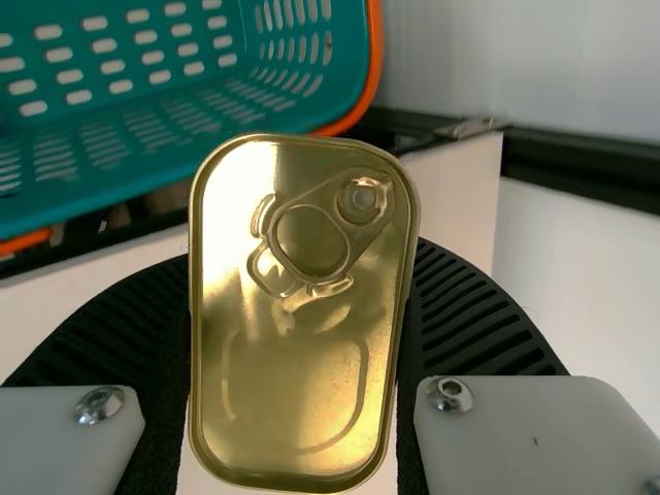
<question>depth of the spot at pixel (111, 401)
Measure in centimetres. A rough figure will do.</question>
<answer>Roughly 7 cm.</answer>
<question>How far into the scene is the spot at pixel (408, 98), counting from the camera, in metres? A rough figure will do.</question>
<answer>It's 0.48 m away.</answer>
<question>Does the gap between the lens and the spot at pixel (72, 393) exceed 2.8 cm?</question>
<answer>Yep</answer>
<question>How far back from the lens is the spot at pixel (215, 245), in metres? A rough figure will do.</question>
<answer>0.10 m from the camera.</answer>
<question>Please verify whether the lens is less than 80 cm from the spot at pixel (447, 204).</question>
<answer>Yep</answer>
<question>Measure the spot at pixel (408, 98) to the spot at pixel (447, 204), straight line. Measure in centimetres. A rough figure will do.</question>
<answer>Approximately 21 cm.</answer>
